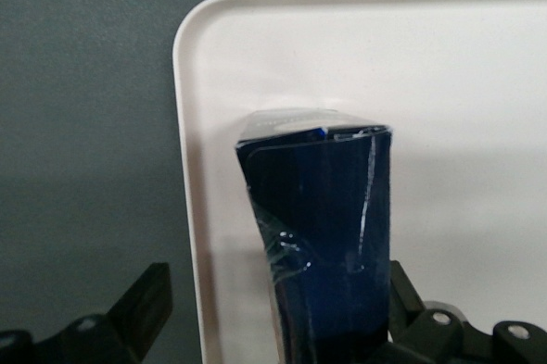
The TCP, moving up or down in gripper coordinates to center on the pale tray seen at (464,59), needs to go 9 centimeters up.
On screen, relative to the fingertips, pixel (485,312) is lower.
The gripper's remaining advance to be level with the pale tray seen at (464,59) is 5 centimeters.
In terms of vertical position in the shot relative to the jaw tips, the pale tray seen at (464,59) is further up.
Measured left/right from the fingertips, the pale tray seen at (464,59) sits 10 centimeters right.
